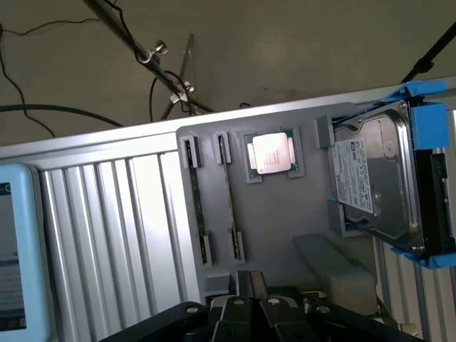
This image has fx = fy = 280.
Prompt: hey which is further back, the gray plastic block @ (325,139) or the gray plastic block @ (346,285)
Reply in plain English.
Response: Looks like the gray plastic block @ (325,139).

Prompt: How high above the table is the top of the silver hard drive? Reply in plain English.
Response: It reaches 6 inches.

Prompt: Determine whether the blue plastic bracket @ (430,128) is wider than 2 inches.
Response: No

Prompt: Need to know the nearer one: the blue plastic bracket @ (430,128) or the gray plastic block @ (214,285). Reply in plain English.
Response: The blue plastic bracket, I think.

